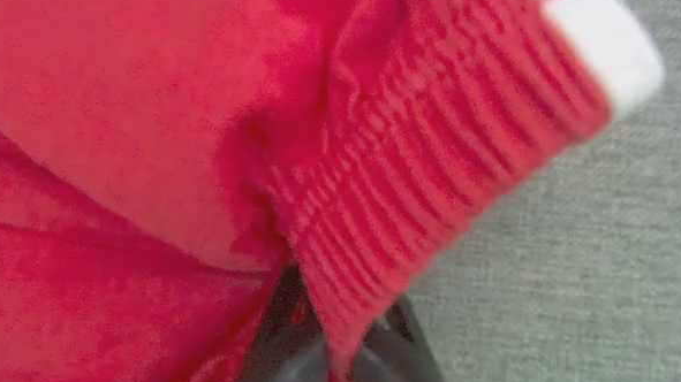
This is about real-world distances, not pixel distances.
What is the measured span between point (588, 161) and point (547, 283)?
0.070ft

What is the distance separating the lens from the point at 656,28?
9.7 centimetres

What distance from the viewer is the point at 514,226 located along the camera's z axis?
0.097 m

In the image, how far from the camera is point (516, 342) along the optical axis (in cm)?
9.6

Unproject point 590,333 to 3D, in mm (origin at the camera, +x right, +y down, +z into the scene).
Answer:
(41, 23, 94)

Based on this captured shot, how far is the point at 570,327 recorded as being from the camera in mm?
95

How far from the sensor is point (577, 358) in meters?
0.094

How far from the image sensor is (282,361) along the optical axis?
0.074m

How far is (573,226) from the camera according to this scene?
3.77 inches

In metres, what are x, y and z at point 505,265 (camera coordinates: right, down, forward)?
(0.028, 0.013, 0.097)

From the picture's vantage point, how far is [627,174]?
0.313 ft

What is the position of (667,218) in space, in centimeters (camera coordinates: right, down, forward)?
(5.3, 0.4, 9.4)

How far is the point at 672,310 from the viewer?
0.304ft
